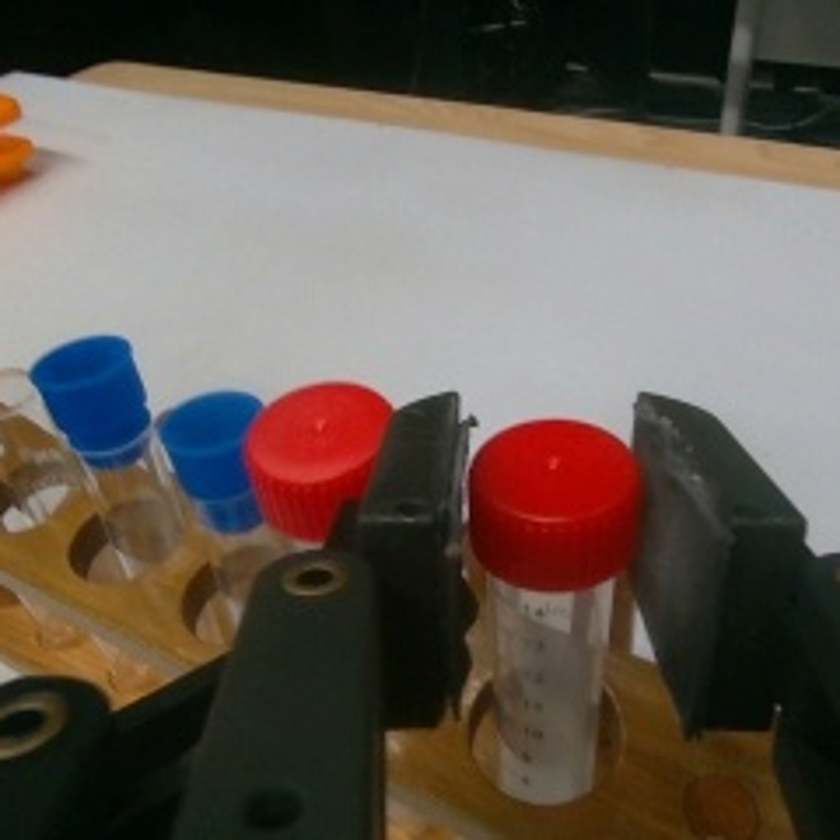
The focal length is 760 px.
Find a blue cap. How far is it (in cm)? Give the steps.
Position in the image: (82, 376)
Edges: (72, 344), (121, 441)
Apparent size = sqrt((121 - 72)^2 + (441 - 344)^2) = 109 px
Actual size ≈ 1.9 cm
Distance = focal length * actual size / apparent size = 760 * 1.9 / 109 = 13.2 cm
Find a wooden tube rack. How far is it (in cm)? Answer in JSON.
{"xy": [680, 789], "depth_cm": 9.1}
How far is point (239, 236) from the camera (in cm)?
41.7
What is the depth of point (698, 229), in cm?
38.3
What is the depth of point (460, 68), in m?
1.658
